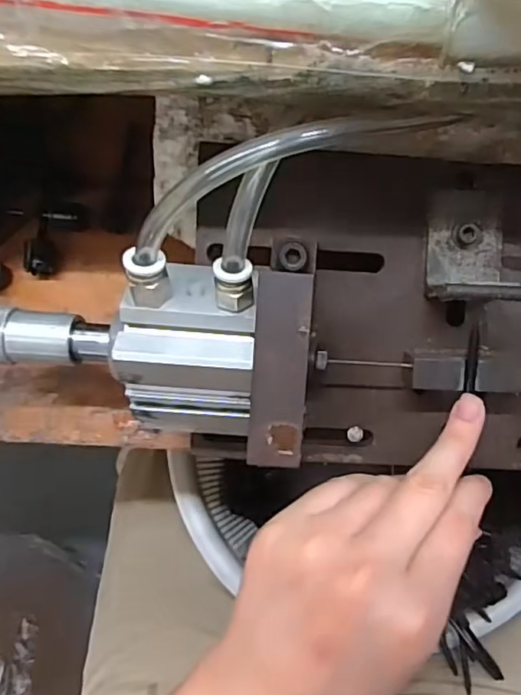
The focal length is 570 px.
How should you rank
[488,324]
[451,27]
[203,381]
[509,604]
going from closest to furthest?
[451,27], [203,381], [488,324], [509,604]

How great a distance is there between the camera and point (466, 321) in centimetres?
26.5

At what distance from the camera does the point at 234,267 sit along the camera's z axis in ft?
0.69

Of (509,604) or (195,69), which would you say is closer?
(195,69)

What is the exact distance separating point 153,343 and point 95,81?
89mm

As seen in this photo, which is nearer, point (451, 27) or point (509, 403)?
point (451, 27)

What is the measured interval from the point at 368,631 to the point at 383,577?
0.02 m

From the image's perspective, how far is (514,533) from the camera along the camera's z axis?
462 millimetres

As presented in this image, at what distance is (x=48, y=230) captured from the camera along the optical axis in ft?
1.07

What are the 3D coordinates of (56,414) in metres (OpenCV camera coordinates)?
(-0.099, 0.035, 0.315)

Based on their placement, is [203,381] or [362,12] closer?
[362,12]

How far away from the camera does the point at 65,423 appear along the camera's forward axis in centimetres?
31.4

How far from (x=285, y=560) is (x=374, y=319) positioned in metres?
0.12

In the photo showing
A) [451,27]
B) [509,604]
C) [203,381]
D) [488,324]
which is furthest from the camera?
[509,604]

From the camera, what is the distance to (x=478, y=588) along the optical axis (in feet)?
1.42

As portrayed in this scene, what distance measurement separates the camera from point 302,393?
0.679 feet

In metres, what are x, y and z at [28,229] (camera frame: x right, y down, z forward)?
(-0.116, -0.061, 0.329)

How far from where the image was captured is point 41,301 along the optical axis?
332 mm

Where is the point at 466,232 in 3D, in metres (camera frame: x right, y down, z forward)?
(0.096, -0.052, 0.249)

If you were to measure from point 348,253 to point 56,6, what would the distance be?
143mm

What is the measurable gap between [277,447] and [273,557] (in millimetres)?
38

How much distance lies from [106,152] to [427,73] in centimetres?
21.0

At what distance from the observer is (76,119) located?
0.34m
